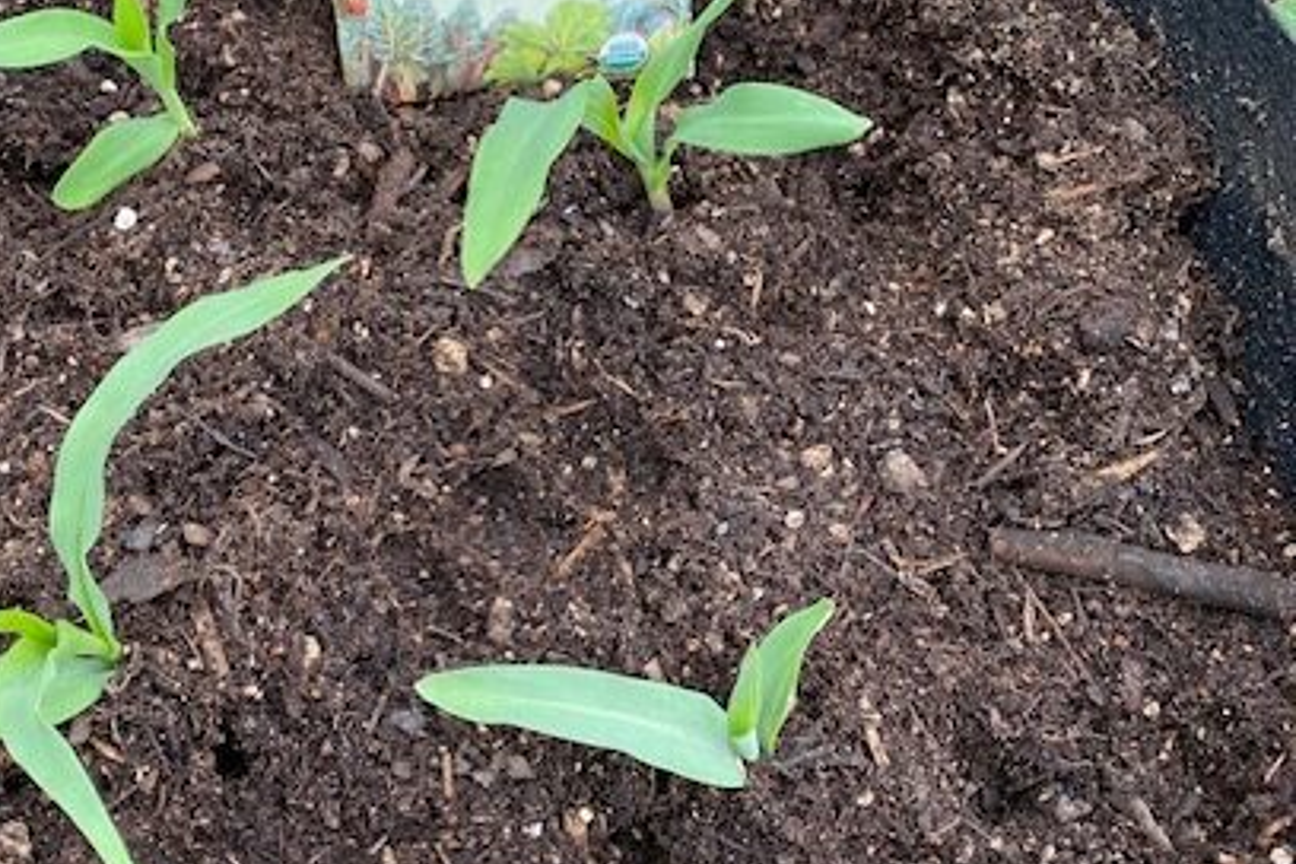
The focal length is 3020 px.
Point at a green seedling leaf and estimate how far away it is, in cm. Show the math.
Location: (128, 398)
Opposite edges: (55, 551), (331, 258)
Apparent size = √((331 − 55)² + (551 − 258)²) = 403 px
Physical size ≈ 7.0 cm
Depth = focal length × physical size / apparent size = 3020 × 7.0 / 403 = 52.5 cm
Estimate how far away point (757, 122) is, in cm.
58.4
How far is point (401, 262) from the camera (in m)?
0.609
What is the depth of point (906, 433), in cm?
59.5
